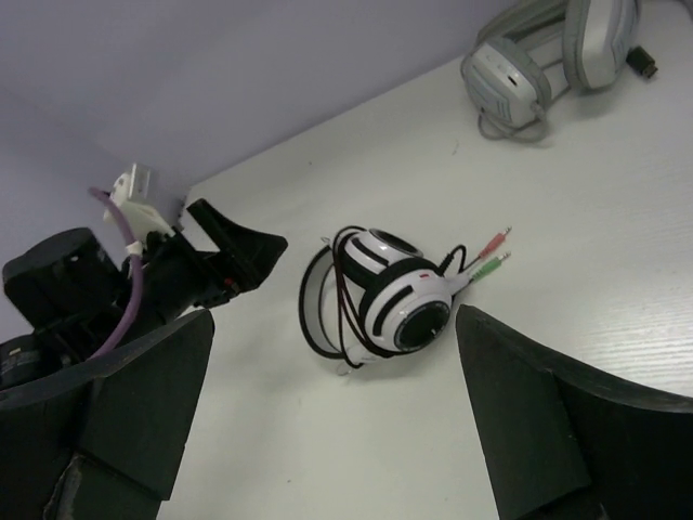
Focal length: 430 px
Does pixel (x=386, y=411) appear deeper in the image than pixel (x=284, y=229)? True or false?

False.

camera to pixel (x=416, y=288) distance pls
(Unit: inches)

15.9 in.

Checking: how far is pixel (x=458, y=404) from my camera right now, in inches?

16.4 in.

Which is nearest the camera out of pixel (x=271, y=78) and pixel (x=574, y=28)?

Pixel (x=574, y=28).

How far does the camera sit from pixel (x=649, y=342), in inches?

13.8 in.

